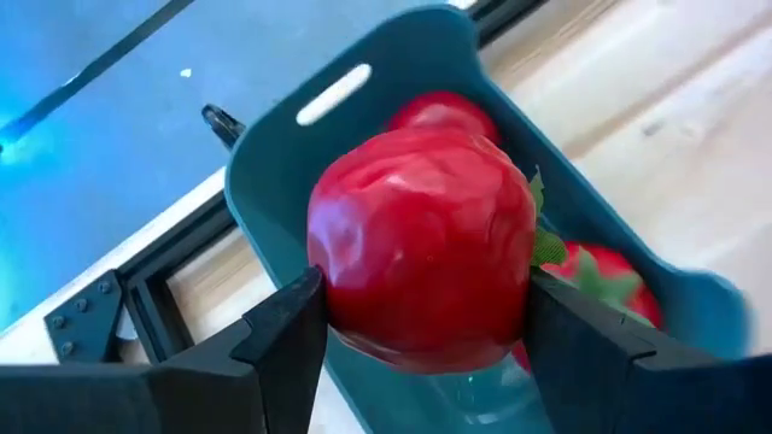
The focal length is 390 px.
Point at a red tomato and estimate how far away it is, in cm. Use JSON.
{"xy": [422, 211], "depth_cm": 8.0}
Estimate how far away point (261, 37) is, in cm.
125.9
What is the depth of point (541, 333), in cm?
8.6
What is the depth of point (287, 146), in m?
0.216
